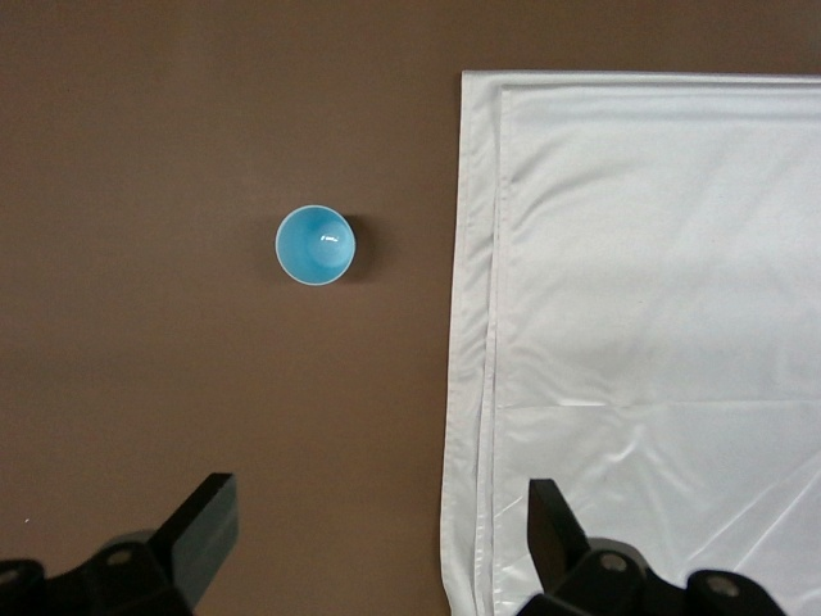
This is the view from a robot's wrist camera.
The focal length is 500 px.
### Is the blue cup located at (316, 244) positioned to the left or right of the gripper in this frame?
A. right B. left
B. left

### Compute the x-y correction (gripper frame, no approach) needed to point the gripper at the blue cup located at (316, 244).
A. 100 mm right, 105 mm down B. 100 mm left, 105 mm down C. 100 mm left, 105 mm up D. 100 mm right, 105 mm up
C. 100 mm left, 105 mm up

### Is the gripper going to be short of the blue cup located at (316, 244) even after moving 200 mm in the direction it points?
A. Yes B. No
A. Yes

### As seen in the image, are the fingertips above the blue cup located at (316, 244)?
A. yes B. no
B. no

